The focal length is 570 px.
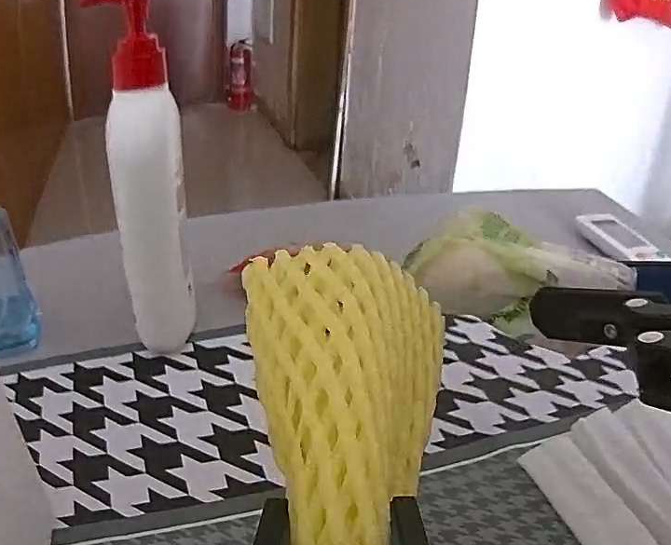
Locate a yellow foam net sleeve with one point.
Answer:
(349, 409)

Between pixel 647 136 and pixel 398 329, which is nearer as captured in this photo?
pixel 398 329

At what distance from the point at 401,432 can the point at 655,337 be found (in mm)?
77

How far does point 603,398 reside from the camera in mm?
313

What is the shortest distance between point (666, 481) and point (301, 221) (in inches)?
13.44

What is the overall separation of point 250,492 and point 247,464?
0.02 meters

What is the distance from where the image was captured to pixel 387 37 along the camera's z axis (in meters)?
1.70

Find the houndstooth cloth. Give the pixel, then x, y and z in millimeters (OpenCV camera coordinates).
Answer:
[148, 437], at (-96, 82, 273)

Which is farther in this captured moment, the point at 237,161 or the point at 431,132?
the point at 237,161

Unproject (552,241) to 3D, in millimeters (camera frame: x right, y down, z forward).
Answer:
(191, -32, 485)

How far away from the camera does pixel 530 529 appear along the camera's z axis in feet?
0.77

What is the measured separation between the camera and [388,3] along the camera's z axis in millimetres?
1643

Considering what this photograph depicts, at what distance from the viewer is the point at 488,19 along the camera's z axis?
1231 mm

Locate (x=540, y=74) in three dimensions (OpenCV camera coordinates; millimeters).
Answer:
(510, -520, 1340)

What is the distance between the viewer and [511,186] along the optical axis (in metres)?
1.50

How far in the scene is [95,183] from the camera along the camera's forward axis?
2.48 metres

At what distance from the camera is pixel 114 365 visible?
318mm

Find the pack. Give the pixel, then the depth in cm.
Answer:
(484, 269), 20.5 cm

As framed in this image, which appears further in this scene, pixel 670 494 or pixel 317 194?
pixel 317 194

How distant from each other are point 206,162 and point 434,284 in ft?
8.67
